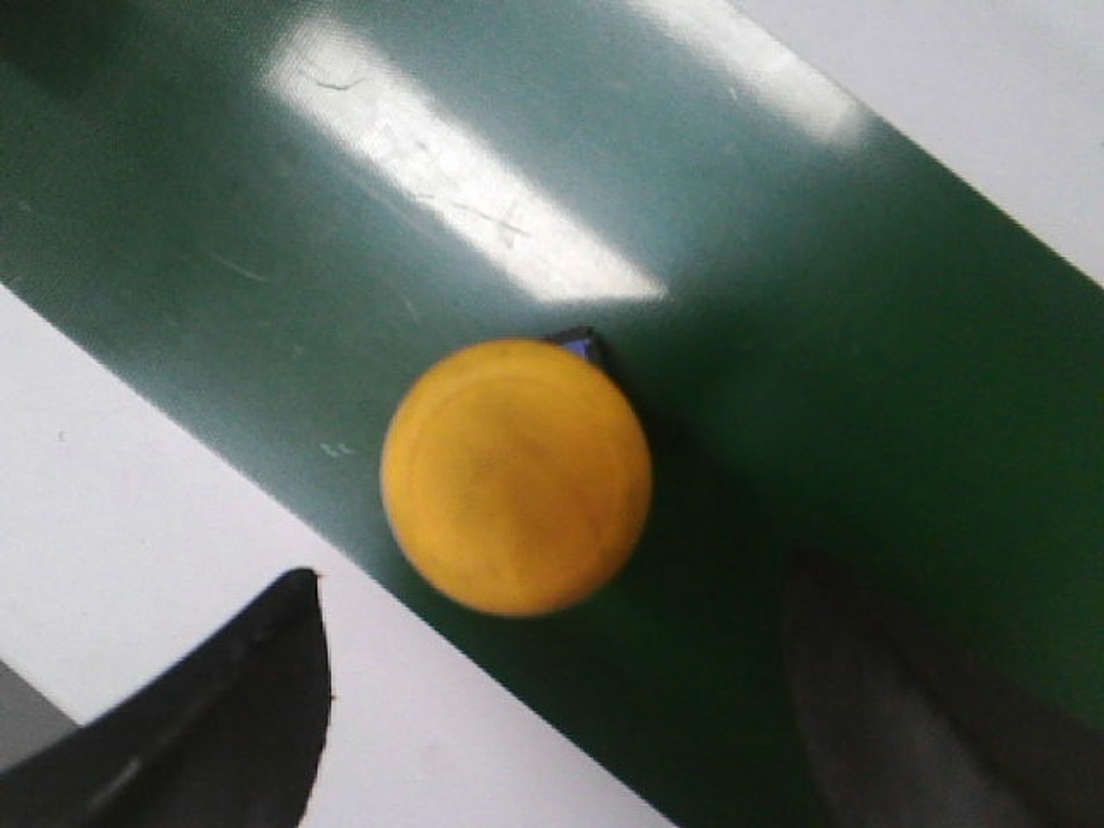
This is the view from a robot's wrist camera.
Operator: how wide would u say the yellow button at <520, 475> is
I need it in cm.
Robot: 4.0 centimeters.
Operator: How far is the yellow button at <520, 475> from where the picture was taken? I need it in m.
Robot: 0.119 meters.
